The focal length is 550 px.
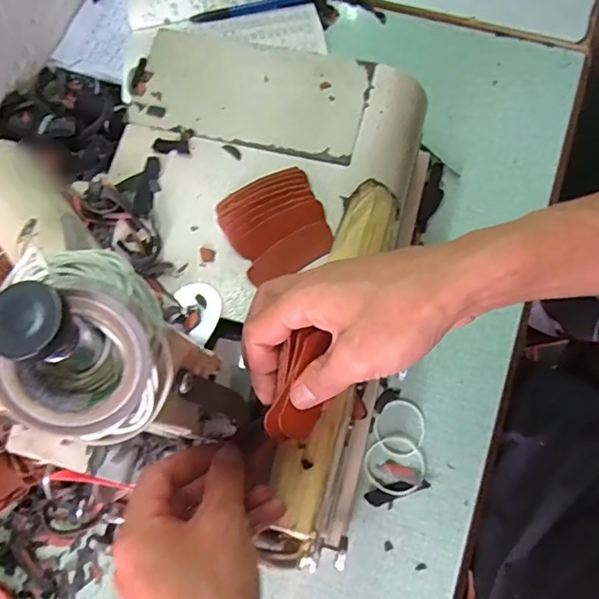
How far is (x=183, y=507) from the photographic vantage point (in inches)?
12.63

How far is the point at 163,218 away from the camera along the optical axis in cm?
39.9

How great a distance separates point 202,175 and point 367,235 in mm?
130

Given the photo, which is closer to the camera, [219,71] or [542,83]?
[219,71]

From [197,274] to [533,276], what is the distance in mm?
224

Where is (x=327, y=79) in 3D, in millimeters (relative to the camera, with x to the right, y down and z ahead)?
(22, -169, 419)

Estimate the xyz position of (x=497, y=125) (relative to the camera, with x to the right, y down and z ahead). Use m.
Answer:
(0.201, -0.177, 0.556)

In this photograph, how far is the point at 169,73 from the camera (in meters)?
0.43

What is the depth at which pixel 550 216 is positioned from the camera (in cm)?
25.8

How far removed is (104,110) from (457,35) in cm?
37.7

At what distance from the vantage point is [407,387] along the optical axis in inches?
19.51

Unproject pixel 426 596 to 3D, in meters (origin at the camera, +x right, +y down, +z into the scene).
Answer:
(0.104, 0.245, 0.450)

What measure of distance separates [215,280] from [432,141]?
0.976 ft

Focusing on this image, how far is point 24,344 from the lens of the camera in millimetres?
154

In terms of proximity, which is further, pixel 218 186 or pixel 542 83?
pixel 542 83

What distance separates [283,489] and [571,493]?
25.7 centimetres

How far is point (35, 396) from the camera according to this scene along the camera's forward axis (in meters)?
0.17

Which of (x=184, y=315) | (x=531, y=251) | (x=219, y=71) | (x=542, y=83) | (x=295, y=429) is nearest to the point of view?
(x=531, y=251)

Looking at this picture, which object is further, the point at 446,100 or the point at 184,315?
the point at 446,100

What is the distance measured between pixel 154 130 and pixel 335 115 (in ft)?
0.46

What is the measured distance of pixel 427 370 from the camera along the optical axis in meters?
0.50

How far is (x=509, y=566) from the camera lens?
1.474 feet

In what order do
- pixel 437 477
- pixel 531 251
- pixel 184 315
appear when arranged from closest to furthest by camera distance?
pixel 531 251 → pixel 184 315 → pixel 437 477
